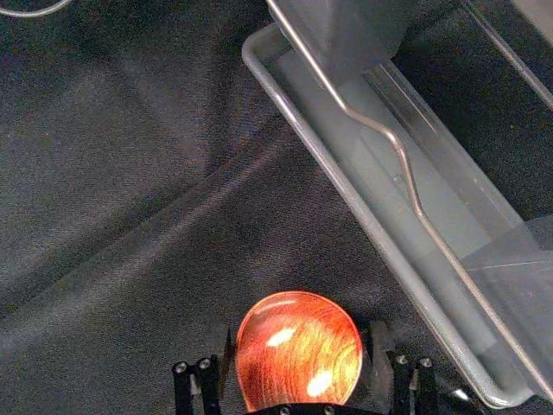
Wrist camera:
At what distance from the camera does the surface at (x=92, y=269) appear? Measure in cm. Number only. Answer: 20.6
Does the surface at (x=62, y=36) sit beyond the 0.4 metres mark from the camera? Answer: No
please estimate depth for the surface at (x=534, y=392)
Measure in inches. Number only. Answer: 6.0
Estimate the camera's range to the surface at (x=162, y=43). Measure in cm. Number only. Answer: 23.7
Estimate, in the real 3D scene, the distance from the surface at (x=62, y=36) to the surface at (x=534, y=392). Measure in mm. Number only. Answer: 351
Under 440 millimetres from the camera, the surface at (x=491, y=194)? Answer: Yes
